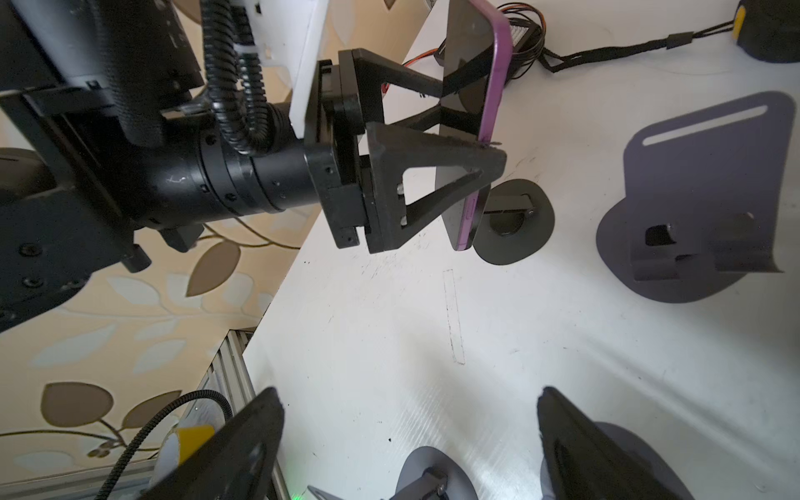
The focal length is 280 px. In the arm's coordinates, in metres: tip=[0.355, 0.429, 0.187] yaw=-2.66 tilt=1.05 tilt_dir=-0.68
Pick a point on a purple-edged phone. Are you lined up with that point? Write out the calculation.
Purple-edged phone: at (479, 28)
Spot straight below the gripper: (532, 393)
Error right in the image ≈ 0.046 m, after correcting for the viewing angle (in raw pixels, the point is left of the landing spot)
Error up in the image ≈ 0.145 m
Image right, in the arm's axes = (cos(yaw), sin(yaw)) = (cos(-2.66), sin(-2.66)) = (-0.886, -0.463)
Image up, in the arm's axes = (-sin(yaw), cos(yaw)) = (0.463, -0.886)
Move = error right * image right + error up * image up = 0.046 * (-0.886, -0.463) + 0.145 * (0.463, -0.886) = (0.026, -0.150) m
Target = tip + move = (0.355, 0.429) + (0.026, -0.150) = (0.381, 0.279) m
Distance to move = sqrt(0.026^2 + (-0.150)^2) = 0.152 m
Lined up (within 0.02 m)? 0.152 >= 0.02, so no
